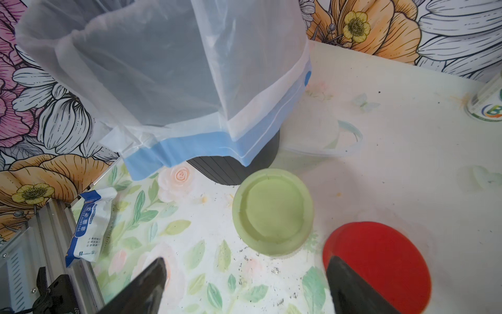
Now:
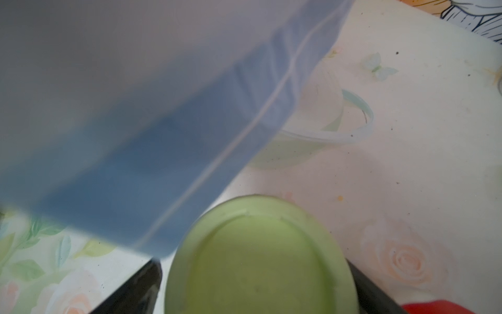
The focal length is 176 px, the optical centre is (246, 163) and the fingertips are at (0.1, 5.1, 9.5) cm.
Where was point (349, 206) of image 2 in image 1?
[346, 200]
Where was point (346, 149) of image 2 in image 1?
[342, 160]
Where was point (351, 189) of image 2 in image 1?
[347, 188]
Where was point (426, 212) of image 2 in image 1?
[408, 203]
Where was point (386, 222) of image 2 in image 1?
[376, 210]
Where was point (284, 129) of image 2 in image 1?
[295, 149]
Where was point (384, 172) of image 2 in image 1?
[372, 175]
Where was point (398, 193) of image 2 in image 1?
[384, 190]
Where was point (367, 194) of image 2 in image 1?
[360, 191]
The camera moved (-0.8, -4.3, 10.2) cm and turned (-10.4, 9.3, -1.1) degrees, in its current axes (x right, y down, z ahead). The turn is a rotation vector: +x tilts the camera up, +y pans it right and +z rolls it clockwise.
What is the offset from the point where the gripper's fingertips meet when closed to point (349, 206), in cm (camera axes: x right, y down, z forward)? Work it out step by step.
Match in image 1: (346, 200)
Lens distortion: small
With the camera's turn undone = (346, 200) rotated by (10.4, -9.3, 1.1) degrees = (309, 167)
Disparity in x = 309 - 349 = -40 px
Pixels from centre = 309 - 246 = 63 px
Depth = (focal length · move right - pixels from centre · move ahead) / disparity = (176 · (-0.8) - 63 · 10.2) / (-40) = (-140.8 - 642.6) / (-40) = -783.4 / (-40) = 19.6 cm
Right of the camera ≈ 11.5 cm
Down from the camera ≈ 4.4 cm
Offset = (right, down, depth) - fingertips = (11.5, 4.4, 19.6) - (0.1, 5.1, 9.5) = (11.4, -0.7, 10.1) cm
Between the fingers? no
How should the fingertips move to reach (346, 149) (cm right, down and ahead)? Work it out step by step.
Match in image 1: (342, 160)
Lens distortion: small
With the camera's turn undone = (342, 160) rotated by (10.4, -9.3, 1.1) degrees = (309, 130)
Disparity in x = 309 - 346 = -37 px
Pixels from centre = 309 - 246 = 63 px
Depth = (focal length · move right - pixels from centre · move ahead) / disparity = (176 · (-0.8) - 63 · 10.2) / (-37) = (-140.8 - 642.6) / (-37) = -783.4 / (-37) = 21.2 cm
Right of the camera = (x - centre x) · depth / focal length = (346 - 246) · 21.2 / 176 = 12.0 cm
Down from the camera = (y - centre y) · depth / focal length = (149 - 163) · 21.2 / 176 = -1.7 cm
Offset = (right, down, depth) - fingertips = (12.0, -1.7, 21.2) - (0.1, 5.1, 9.5) = (11.9, -6.8, 11.7) cm
Between the fingers? no
